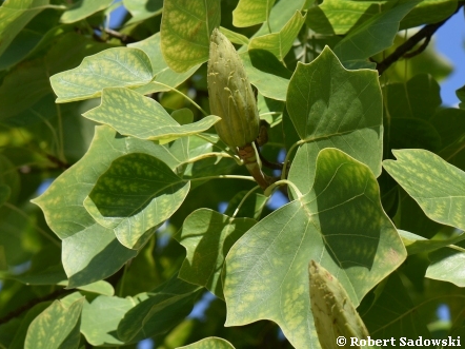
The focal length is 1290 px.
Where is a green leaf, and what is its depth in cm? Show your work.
Location: (75, 220)
Edges: (71, 286), (113, 130)
Apparent size = √((113 - 71)² + (286 - 130)²) = 162 px
True size ≈ 7.5 cm
Depth = focal length × true size / apparent size = 1290 × 7.5 / 162 = 59.7 cm
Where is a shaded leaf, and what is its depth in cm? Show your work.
Location: (334, 115)
Edges: (305, 192), (328, 47)
Apparent size = √((328 - 305)² + (192 - 47)²) = 147 px
True size ≈ 6.3 cm
Depth = focal length × true size / apparent size = 1290 × 6.3 / 147 = 55.3 cm
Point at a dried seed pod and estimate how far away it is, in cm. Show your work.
Location: (230, 94)
Edges: (216, 28), (242, 146)
Apparent size = √((242 - 216)² + (146 - 28)²) = 121 px
True size ≈ 5.0 cm
Depth = focal length × true size / apparent size = 1290 × 5.0 / 121 = 53.3 cm
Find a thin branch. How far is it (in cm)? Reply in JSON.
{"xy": [20, 311], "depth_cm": 71.8}
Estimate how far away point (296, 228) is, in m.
0.541
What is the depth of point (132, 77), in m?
0.594
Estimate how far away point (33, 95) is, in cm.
74.1
